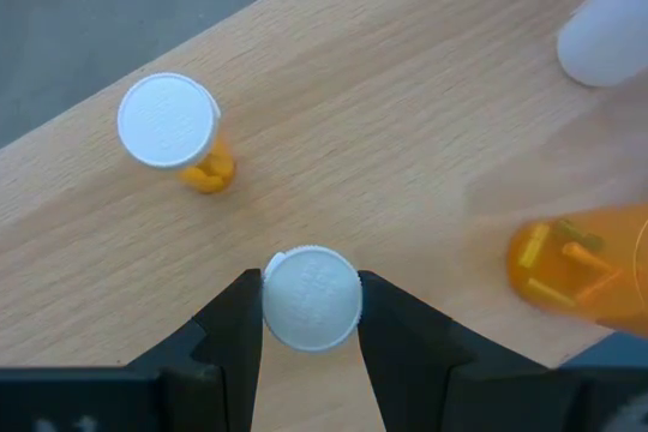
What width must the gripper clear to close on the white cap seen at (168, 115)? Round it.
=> 3 centimeters
